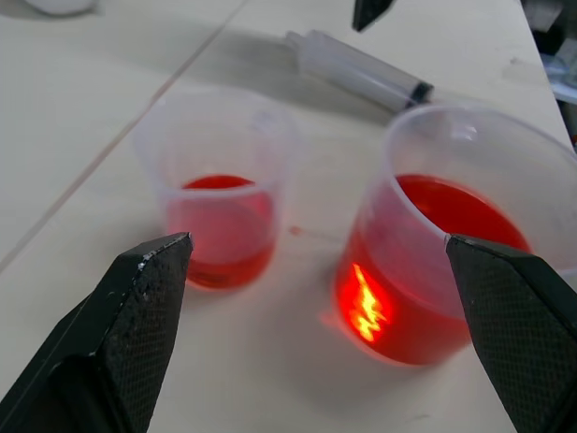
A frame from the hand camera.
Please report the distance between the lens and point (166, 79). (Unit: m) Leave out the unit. 0.340
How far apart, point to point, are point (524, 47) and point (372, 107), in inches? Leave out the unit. 12.7
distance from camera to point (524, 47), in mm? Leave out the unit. 511
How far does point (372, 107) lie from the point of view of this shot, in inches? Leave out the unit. 13.7
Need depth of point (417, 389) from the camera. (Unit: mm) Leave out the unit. 194
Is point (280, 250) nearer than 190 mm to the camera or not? No
